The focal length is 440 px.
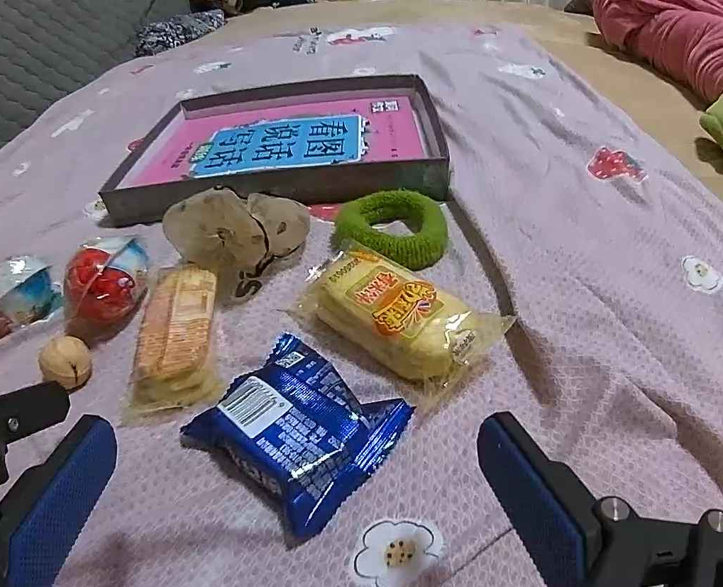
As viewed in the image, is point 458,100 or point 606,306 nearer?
point 606,306

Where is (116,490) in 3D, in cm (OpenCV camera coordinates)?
(-10.3, 8.7, 15.3)

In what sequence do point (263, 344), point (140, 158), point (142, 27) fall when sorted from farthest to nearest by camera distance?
1. point (142, 27)
2. point (140, 158)
3. point (263, 344)

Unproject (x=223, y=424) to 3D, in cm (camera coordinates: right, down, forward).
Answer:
(-5.2, 5.1, 15.7)

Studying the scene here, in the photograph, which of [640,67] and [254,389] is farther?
[640,67]

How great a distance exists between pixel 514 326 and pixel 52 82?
3.597ft

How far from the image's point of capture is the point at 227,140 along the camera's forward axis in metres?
0.443

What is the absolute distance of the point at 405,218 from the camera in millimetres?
298

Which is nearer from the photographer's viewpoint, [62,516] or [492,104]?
[62,516]

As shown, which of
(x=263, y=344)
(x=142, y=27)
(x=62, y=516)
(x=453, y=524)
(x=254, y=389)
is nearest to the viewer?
(x=62, y=516)

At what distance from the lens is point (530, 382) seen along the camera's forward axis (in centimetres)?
19.4

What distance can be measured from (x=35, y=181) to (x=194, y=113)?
0.230 metres

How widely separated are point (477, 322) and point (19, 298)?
0.279 meters

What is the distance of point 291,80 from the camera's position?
553 millimetres

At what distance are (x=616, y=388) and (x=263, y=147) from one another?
0.378m

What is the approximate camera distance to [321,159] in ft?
1.266

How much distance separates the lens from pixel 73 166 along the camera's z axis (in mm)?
445

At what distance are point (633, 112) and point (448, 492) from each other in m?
0.564

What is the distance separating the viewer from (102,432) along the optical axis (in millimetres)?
95

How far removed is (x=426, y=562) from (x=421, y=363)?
0.278 ft

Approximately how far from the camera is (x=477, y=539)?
142 mm

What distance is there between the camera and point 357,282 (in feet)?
0.687

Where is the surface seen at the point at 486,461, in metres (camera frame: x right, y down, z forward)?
(0.035, 0.045, 0.110)
